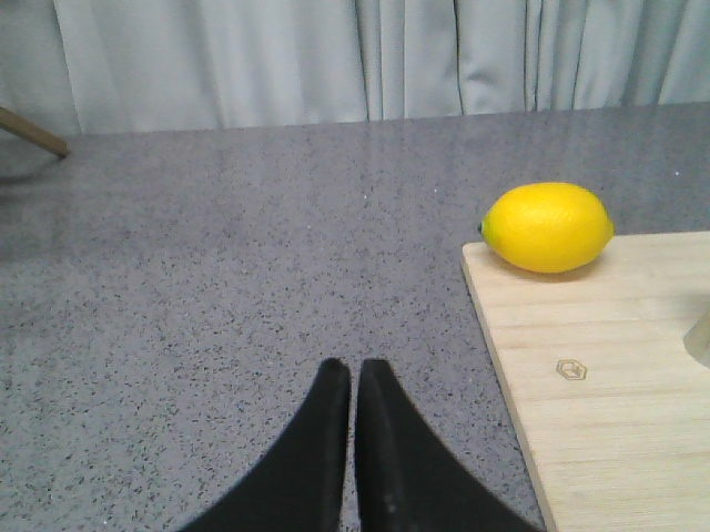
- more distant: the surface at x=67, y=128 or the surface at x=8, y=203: the surface at x=67, y=128
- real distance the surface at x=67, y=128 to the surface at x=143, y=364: 45cm
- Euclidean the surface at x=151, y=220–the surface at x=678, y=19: 65cm
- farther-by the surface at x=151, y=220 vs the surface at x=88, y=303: 10cm
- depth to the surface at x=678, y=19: 66cm
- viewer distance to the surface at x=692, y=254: 42cm
